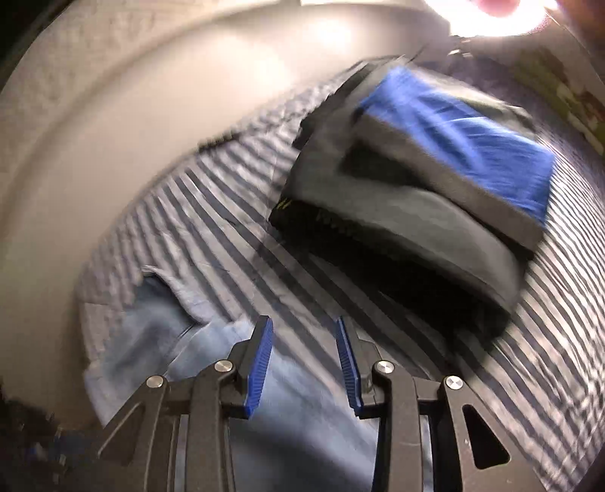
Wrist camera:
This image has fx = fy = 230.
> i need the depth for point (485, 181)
I'd estimate 13.7cm.
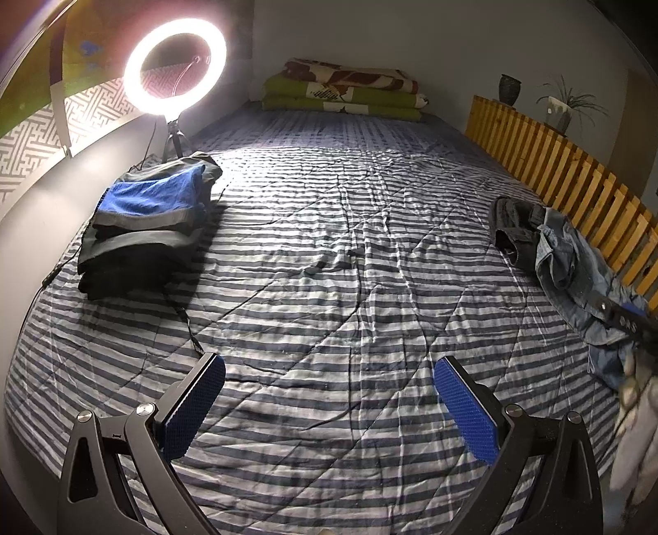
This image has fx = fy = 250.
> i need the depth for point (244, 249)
I'd estimate 37.1cm.
